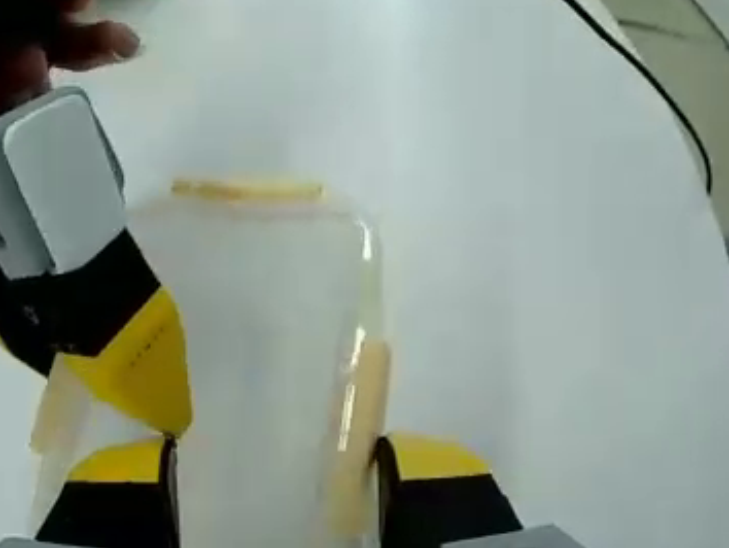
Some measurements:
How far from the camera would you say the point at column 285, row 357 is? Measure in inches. 8.1 in or so.
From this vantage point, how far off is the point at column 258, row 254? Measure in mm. About 232 mm from the camera.
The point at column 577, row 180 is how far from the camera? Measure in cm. About 24.3 cm.
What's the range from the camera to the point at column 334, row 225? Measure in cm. Its depth is about 23.8 cm.
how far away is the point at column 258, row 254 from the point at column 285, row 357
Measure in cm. Best guess: 6.0 cm.
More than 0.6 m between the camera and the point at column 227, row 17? no
